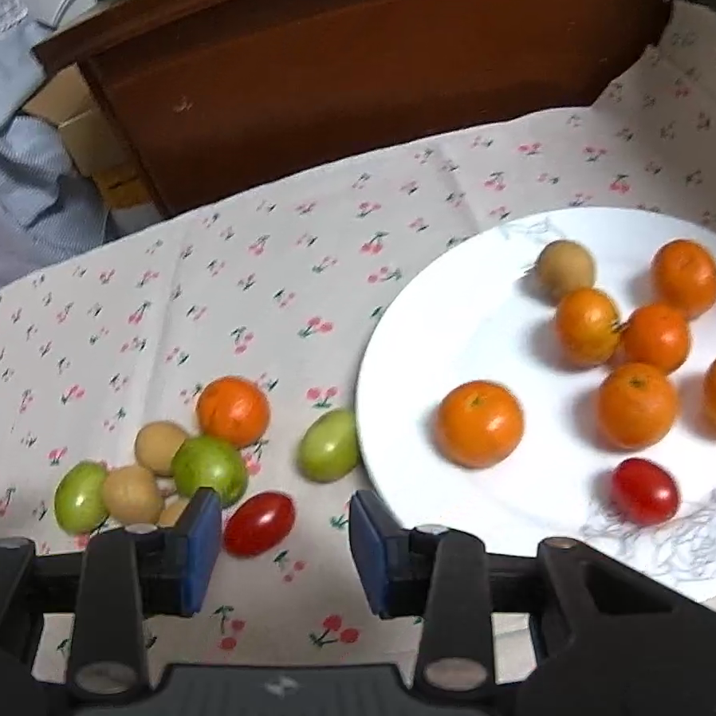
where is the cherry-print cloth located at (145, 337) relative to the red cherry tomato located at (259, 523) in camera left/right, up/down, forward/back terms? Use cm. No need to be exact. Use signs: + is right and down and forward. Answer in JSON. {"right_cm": -7, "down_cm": -8, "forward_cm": 13}
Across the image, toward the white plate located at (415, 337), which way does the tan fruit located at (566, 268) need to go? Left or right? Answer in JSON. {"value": "left"}
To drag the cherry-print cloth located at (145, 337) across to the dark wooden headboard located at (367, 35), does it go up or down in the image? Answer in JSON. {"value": "up"}
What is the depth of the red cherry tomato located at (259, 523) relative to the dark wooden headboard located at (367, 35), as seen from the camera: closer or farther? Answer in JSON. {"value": "closer"}
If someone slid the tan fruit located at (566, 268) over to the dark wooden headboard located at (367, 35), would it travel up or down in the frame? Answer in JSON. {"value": "up"}
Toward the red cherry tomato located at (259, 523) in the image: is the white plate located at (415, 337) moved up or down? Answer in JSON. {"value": "down"}
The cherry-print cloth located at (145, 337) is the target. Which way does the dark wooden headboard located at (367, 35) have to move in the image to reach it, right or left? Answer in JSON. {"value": "left"}
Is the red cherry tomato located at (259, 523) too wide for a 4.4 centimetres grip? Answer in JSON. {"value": false}
